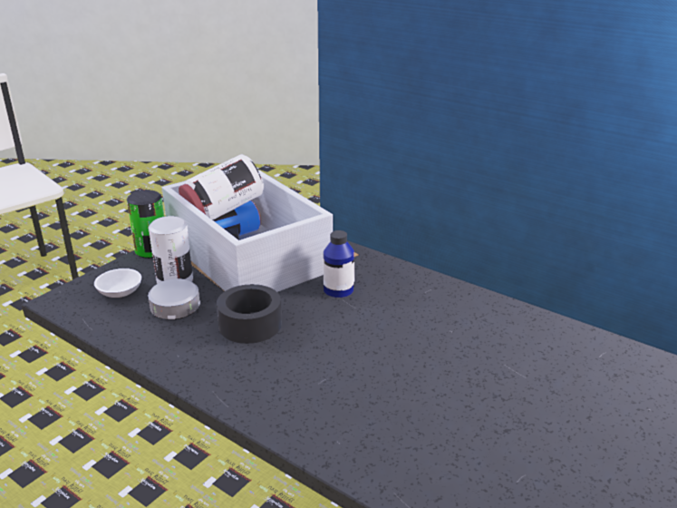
Find the depth of the can seen at (x=174, y=299). Roughly is fine. Say it as you would aloud. Answer: Four feet.
How far does the camera sit from the jar seen at (x=223, y=187)? Roughly is fine. Say it as you would aloud. Answer: Four feet.
Which is farther from the spot the photo was taken from, the surface at (x=278, y=217) or the surface at (x=220, y=229)? Answer: The surface at (x=278, y=217).
distance camera the surface at (x=166, y=273)
Roughly is fine. Say it as you would aloud. Answer: Four feet.
